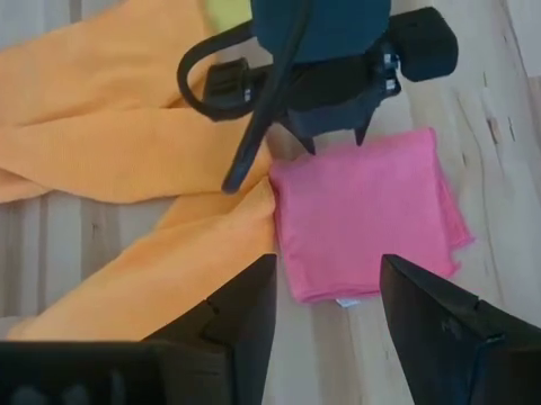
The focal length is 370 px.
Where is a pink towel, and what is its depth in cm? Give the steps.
Location: (361, 214)
Edges: (279, 240), (454, 197)
Size in the image = sqrt((454 - 279)**2 + (240 - 197)**2) = 180 px
Actual size ~ 17.9 cm
Depth = focal length * actual size / size in the image = 370 * 17.9 / 180 = 36.8 cm
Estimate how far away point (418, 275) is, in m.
0.088
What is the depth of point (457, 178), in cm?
37.2
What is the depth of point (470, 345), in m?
0.061
